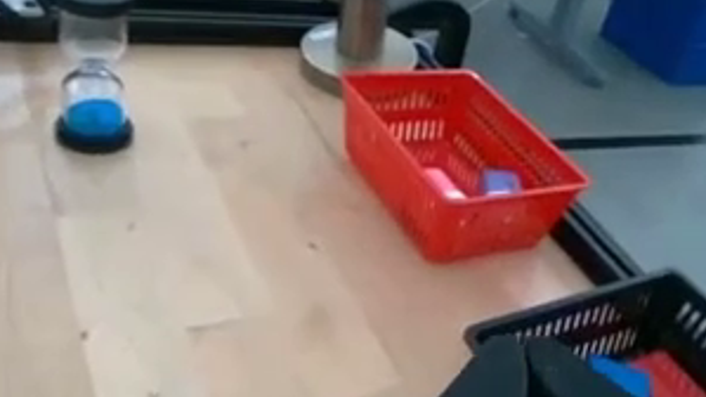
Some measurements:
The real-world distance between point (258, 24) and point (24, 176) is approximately 26.0 centimetres.
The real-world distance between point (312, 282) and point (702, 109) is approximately 293.6 centimetres.
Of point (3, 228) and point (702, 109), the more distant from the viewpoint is point (702, 109).
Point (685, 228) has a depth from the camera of 218.8 centimetres.
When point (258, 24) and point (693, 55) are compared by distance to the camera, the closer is point (258, 24).
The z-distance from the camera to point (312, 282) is 43.4 centimetres.
